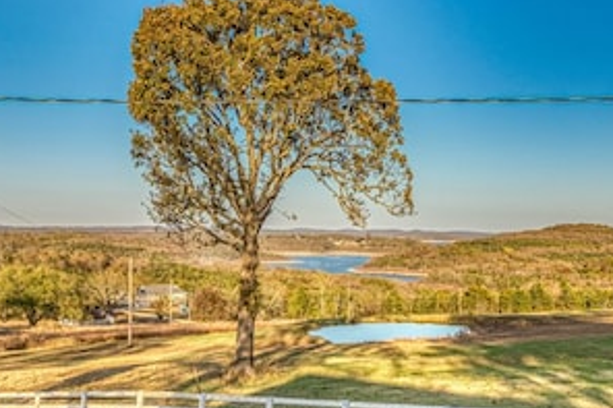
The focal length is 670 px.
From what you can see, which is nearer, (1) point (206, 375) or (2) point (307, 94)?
(2) point (307, 94)

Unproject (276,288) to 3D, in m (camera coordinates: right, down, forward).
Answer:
(-2.76, 8.11, 63.03)

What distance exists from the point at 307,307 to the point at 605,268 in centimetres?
2832

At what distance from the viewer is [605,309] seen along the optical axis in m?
42.4

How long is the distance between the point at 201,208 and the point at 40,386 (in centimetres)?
1026

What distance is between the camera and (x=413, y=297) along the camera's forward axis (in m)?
53.9

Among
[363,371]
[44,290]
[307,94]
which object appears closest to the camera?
[307,94]

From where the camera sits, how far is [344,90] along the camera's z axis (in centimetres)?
1954

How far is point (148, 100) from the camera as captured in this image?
63.3ft

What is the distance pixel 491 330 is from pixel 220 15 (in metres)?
21.8

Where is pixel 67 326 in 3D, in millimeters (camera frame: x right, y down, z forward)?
(-18509, 9589, 52323)

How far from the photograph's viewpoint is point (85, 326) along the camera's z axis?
5260 centimetres

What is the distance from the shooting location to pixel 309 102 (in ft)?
62.4

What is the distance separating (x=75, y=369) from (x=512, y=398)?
64.2 ft

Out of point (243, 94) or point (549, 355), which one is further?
point (549, 355)

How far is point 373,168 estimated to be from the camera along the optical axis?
19486mm

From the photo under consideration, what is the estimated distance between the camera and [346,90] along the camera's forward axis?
1958 cm

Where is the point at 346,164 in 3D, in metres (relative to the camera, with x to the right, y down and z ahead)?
(1.20, -1.10, 19.63)

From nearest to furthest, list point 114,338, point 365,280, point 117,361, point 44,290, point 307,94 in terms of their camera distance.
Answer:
point 307,94
point 117,361
point 114,338
point 44,290
point 365,280

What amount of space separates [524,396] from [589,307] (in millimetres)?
33842

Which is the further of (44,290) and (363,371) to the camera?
(44,290)

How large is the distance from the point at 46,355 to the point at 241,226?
20.7 m

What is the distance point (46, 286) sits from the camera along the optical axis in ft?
169
